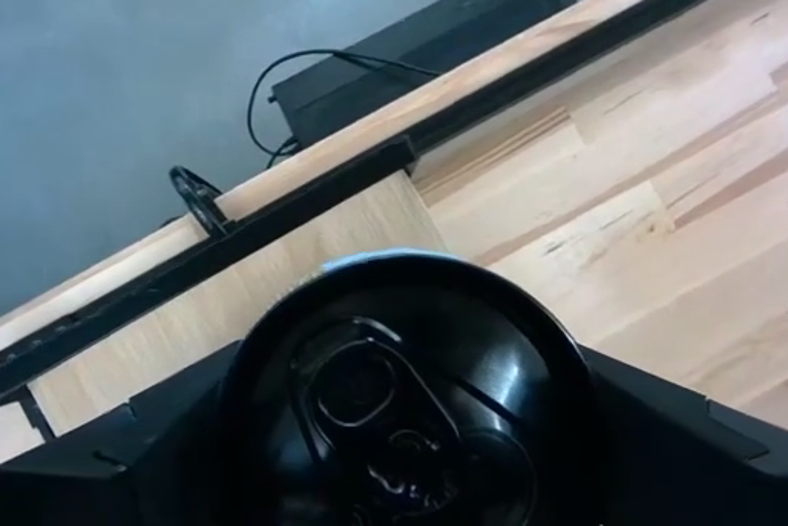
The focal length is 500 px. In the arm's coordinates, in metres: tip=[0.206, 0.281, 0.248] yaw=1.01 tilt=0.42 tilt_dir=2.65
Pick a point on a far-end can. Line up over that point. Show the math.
Far-end can: pixel (405, 399)
Going straight down, the gripper lands at: (404, 363)
Offset right in the image ≈ -0.001 m
Offset up in the image ≈ -0.003 m
Image right, in the arm's axes = (cos(yaw), sin(yaw)) = (cos(1.01), sin(1.01)) = (0.532, 0.847)
Image up, in the arm's axes = (-sin(yaw), cos(yaw)) = (-0.847, 0.532)
Move = offset right × image right + offset up × image up = -0.001 × (0.532, 0.847) + (-0.003) × (-0.847, 0.532) = (0.002, -0.002) m
Goal = tip + move = (0.206, 0.281) + (0.002, -0.002) = (0.208, 0.279) m
Distance to move = √(0.002² + (-0.002)²) = 0.003 m
Lined up already (within 0.02 m)? 0.003 < 0.02, so yes
